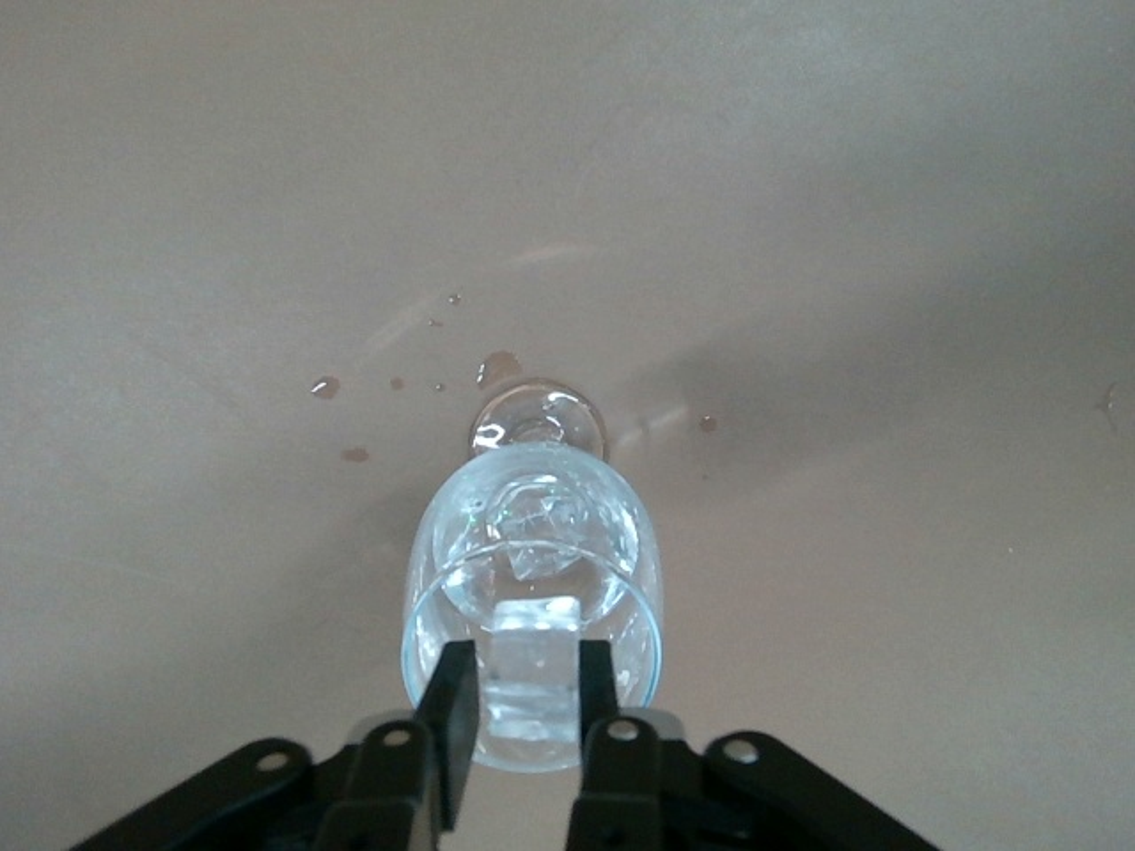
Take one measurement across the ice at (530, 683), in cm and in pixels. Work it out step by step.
Real size ≈ 3.3 cm
Edge pixels: (529, 740), (532, 600)
Apparent size = √((532 - 529)² + (740 - 600)²) = 140 px
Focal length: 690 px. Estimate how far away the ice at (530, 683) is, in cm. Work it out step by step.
Depth = focal length × real size / apparent size = 690 × 3.3 / 140 = 16.3 cm
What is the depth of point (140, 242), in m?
0.328
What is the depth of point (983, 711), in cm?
40.2
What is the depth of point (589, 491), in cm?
21.5
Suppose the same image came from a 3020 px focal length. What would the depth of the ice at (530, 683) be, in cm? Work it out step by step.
Depth = focal length × real size / apparent size = 3020 × 3.3 / 140 = 71.2 cm
